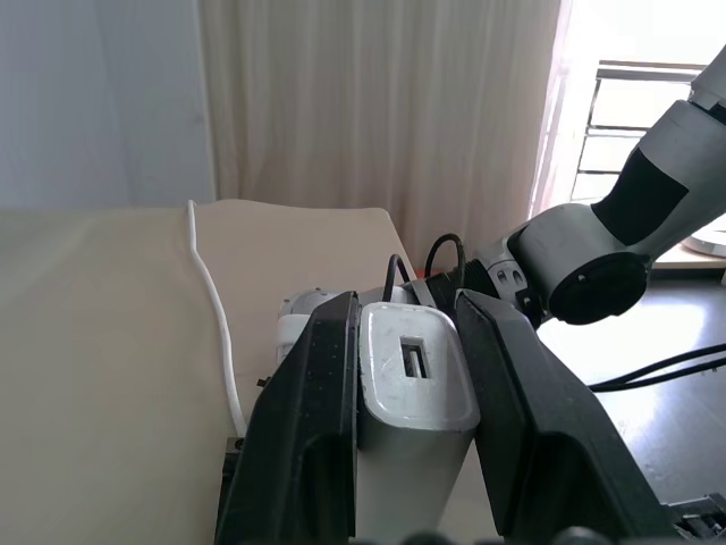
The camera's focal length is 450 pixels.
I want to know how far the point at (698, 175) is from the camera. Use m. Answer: Around 0.239 m.
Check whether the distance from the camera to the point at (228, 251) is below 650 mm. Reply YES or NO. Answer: YES
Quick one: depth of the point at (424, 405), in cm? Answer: It's roughly 7.6 cm from the lens.
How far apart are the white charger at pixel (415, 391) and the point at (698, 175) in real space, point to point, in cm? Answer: Approximately 24.7 cm.
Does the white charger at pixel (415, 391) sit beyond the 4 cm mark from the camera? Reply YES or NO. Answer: YES
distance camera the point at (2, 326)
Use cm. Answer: 37.3 cm from the camera.
